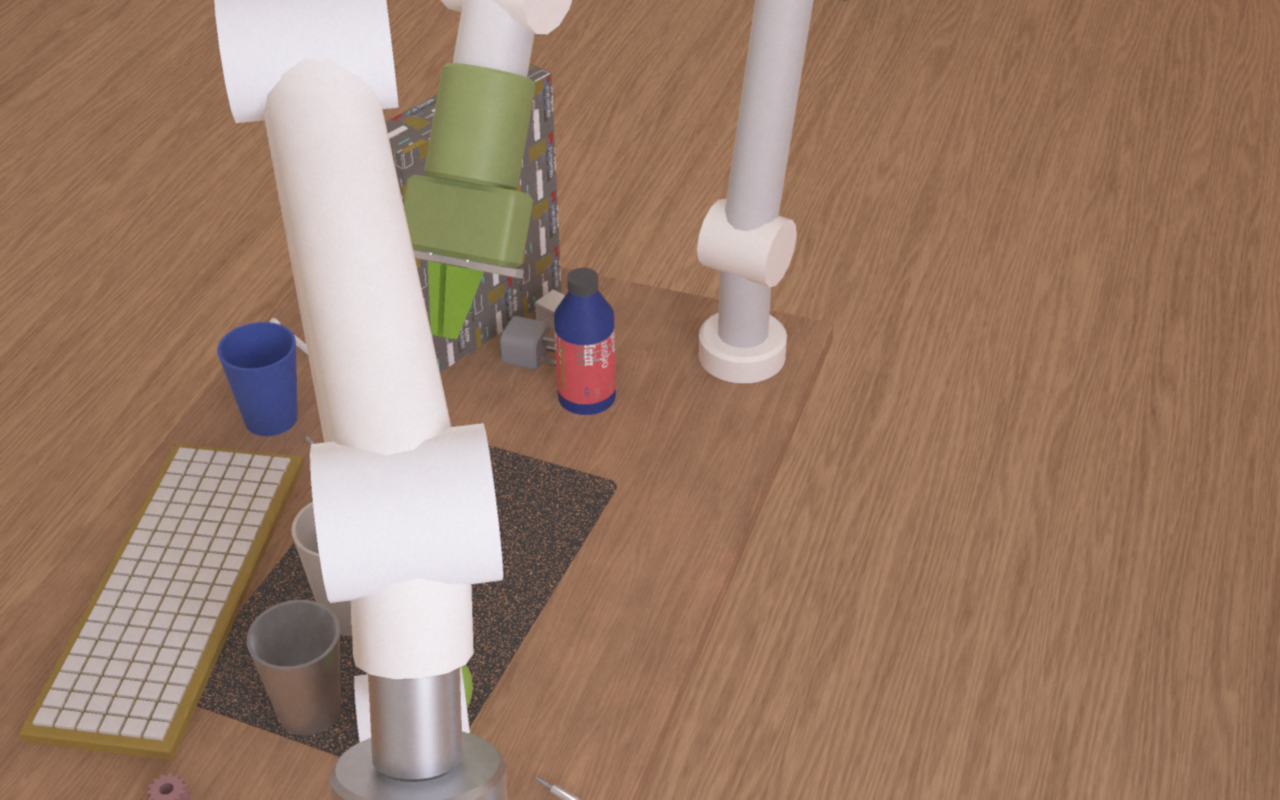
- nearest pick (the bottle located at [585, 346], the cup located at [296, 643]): cup
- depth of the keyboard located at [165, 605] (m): 1.45
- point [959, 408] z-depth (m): 2.79
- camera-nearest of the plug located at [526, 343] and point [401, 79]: plug located at [526, 343]
